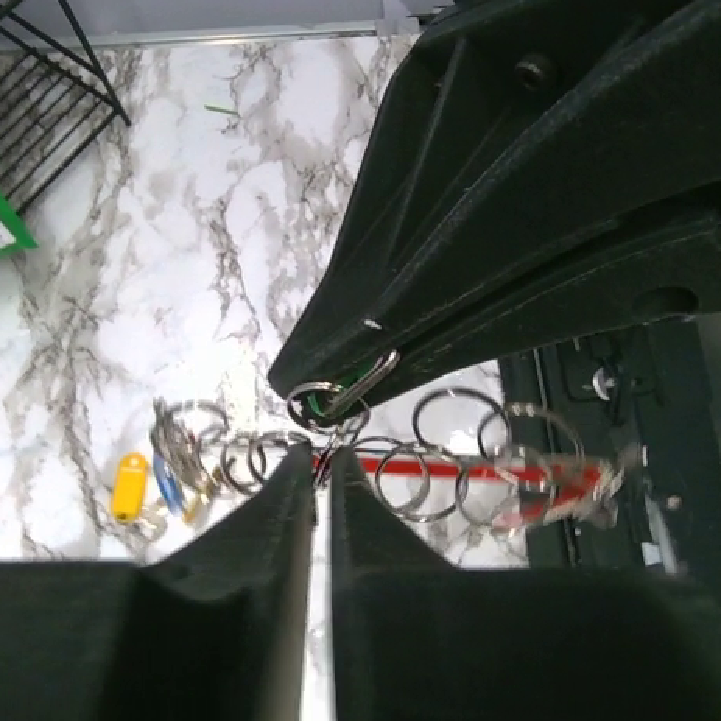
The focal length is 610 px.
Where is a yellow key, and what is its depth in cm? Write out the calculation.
Location: (131, 475)
Endpoints: (122, 520), (137, 453)
Span in the image = √((137 - 122)² + (520 - 453)²) = 69 px
True span ≈ 4.8 cm
Depth = focal length × true span / span in the image = 610 × 4.8 / 69 = 42.4 cm
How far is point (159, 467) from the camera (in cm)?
43.8
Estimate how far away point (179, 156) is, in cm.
50.2
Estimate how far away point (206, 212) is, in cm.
49.1
